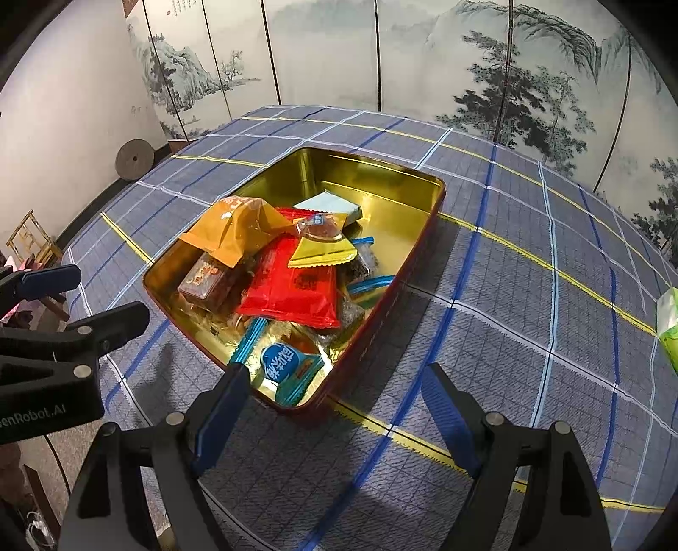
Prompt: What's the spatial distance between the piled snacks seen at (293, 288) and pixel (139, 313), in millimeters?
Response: about 92 millimeters

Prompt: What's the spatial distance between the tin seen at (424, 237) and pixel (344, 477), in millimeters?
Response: about 174 millimeters

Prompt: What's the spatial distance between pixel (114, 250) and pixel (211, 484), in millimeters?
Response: about 351 millimeters

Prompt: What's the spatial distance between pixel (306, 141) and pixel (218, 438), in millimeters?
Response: about 453 millimeters

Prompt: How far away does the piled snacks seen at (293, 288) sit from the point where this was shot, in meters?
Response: about 0.159 meters

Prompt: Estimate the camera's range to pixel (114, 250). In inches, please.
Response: about 11.2 inches

